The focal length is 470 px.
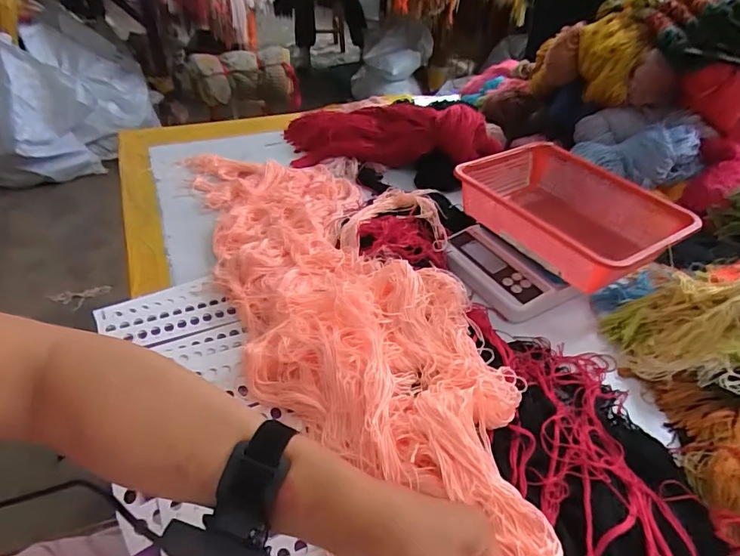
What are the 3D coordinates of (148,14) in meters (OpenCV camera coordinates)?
(-1.023, -1.215, 2.154)

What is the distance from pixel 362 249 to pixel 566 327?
0.259 metres

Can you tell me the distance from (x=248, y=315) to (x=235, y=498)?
257 millimetres

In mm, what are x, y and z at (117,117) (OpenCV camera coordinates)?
(-1153, -732, 2129)

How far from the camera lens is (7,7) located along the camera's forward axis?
1793 mm

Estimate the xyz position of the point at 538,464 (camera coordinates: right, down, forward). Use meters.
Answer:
(0.139, 0.153, 0.384)

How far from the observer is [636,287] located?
0.572 m

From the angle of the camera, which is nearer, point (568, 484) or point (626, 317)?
point (568, 484)

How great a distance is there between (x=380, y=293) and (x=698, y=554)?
12.80 inches

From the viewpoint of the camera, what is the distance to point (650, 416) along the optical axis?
46.3cm

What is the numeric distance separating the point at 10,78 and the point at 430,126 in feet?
5.842

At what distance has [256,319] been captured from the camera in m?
0.514

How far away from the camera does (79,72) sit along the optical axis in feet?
6.984

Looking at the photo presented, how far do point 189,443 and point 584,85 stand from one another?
0.793m

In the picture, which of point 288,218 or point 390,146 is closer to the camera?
point 288,218

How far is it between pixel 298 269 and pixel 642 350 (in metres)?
0.383

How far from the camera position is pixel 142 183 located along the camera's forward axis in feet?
2.440

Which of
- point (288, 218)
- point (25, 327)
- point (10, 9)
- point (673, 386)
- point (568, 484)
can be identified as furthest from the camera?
point (10, 9)

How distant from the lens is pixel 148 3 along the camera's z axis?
2.094 m

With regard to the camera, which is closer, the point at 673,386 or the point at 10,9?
the point at 673,386

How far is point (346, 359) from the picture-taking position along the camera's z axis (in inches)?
16.79

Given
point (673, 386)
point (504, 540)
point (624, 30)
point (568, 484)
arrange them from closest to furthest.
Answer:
1. point (504, 540)
2. point (568, 484)
3. point (673, 386)
4. point (624, 30)

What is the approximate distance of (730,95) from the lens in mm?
674
